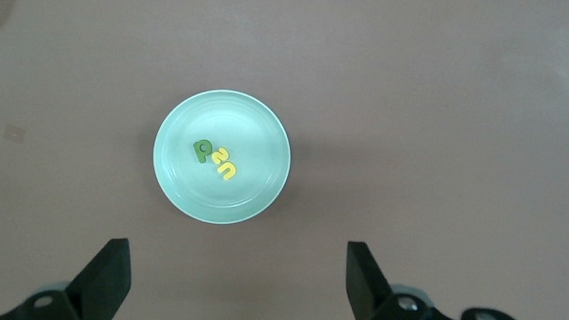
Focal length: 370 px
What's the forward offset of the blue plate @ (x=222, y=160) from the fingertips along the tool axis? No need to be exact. 0.39 m.
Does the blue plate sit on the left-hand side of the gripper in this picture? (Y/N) Y.
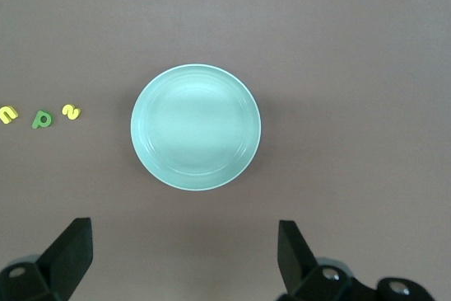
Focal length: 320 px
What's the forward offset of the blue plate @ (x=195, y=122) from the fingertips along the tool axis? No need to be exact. 0.34 m.
